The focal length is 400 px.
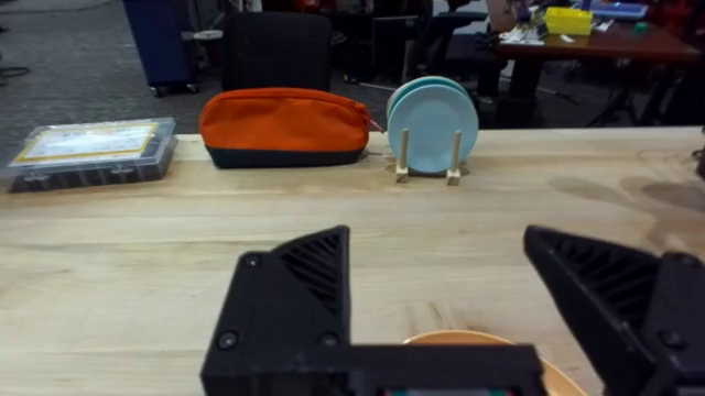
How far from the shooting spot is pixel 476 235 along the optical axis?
17.71 inches

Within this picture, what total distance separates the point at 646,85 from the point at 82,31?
18.522ft

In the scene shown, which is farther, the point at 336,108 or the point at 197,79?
the point at 197,79

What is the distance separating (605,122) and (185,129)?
8.489 ft

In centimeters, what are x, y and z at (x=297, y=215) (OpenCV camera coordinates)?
(-6.2, 1.6, 48.3)

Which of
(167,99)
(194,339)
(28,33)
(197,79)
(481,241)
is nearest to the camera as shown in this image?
(194,339)

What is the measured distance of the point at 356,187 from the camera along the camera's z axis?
531mm

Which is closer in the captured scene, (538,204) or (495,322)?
(495,322)

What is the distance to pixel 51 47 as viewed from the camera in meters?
4.137

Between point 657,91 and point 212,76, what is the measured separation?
3203 millimetres

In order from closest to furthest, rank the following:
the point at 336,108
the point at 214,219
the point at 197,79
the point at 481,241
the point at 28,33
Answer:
the point at 481,241 → the point at 214,219 → the point at 336,108 → the point at 197,79 → the point at 28,33

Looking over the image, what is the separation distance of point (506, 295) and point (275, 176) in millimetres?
331

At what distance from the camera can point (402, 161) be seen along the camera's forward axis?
52.8 cm

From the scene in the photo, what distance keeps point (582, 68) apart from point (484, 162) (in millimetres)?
3249

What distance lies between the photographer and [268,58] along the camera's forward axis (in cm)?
114.9

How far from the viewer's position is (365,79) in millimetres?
3400

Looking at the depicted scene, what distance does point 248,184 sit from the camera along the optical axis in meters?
0.542

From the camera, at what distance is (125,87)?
3.160 m

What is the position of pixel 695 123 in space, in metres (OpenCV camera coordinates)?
(1.922, -0.435, 2.226)

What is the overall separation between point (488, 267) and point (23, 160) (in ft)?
1.946

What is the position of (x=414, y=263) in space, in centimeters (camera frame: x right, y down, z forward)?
(6.8, 6.4, 41.5)

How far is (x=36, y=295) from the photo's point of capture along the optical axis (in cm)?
38.5

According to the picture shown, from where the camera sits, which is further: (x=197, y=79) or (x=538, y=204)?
(x=197, y=79)
